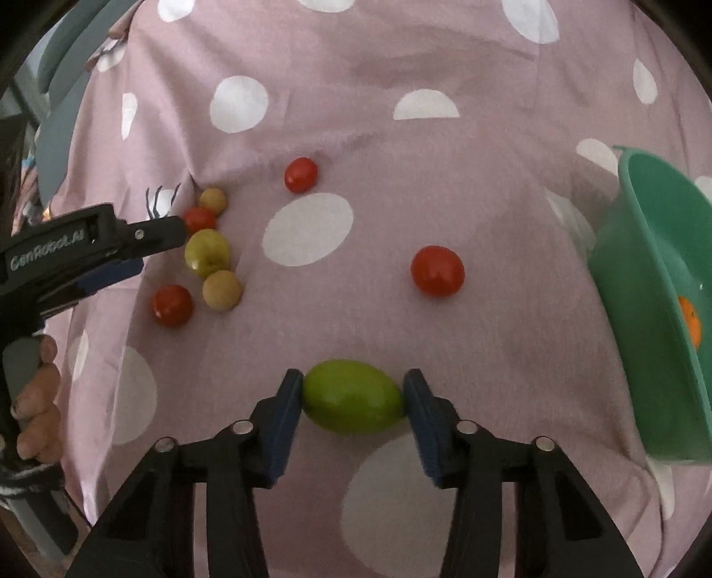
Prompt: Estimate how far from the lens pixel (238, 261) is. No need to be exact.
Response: 8 in

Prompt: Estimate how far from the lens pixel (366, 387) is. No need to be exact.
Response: 4 in

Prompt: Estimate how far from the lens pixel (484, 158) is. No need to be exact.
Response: 6 in

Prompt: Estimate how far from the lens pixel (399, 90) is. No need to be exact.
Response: 8 in

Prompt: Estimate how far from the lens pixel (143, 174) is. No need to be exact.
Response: 9 in

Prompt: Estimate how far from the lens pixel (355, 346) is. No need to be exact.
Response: 6 in

